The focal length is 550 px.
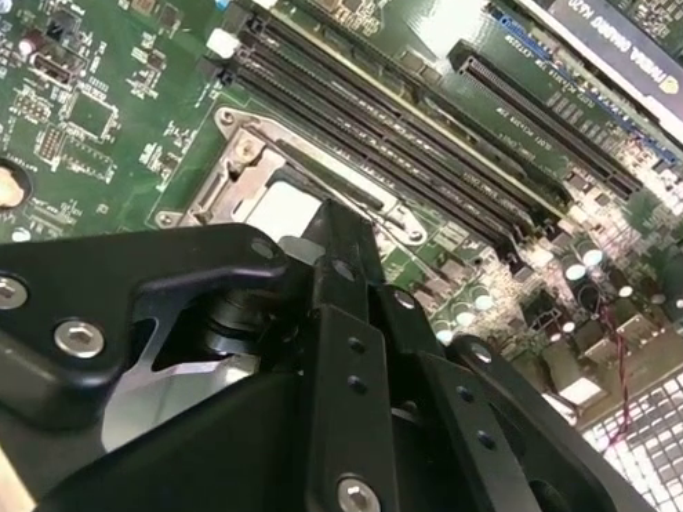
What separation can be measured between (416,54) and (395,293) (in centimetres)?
11.0

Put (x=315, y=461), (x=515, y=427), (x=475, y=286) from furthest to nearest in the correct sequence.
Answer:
(x=475, y=286), (x=515, y=427), (x=315, y=461)

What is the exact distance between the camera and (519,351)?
11.22 inches

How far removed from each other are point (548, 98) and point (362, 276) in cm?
12.8

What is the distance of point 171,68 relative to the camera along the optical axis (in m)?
0.200

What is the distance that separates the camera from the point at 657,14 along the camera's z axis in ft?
0.634

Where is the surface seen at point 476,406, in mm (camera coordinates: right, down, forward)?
(22, 25, 92)

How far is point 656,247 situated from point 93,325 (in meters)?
0.248

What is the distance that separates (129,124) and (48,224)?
0.067m

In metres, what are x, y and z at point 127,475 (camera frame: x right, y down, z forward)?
(-0.024, 0.024, 0.059)

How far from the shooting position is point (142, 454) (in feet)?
0.205

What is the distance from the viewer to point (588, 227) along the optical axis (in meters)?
0.243

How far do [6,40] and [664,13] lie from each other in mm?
234

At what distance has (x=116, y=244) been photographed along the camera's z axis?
0.289 feet

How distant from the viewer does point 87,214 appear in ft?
0.775

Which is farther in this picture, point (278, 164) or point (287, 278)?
point (278, 164)

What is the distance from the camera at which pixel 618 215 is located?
0.786 feet

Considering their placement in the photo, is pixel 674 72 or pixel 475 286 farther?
pixel 475 286

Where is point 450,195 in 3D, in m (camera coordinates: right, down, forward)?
(0.045, -0.025, 0.232)

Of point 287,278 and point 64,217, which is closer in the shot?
point 287,278

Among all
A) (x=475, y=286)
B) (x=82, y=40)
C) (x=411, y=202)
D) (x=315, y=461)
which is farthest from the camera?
(x=475, y=286)

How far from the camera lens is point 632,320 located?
25.3 centimetres

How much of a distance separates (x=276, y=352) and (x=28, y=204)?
181 mm
